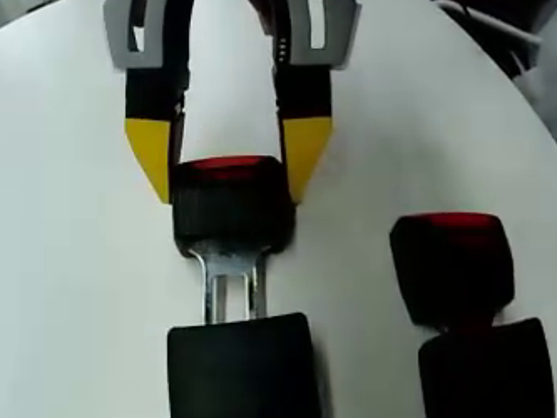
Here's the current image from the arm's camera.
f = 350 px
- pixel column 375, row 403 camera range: 12 cm
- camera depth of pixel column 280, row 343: 11 cm
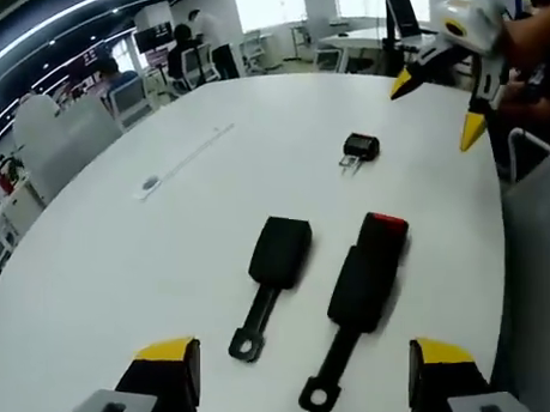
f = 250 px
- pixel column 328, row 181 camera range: 36 cm
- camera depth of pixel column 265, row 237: 27 cm
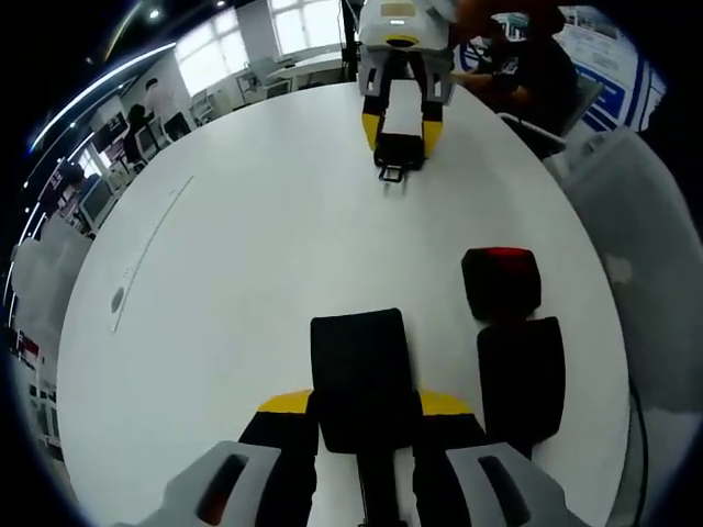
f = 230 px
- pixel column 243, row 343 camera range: 15 cm
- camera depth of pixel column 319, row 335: 11 cm
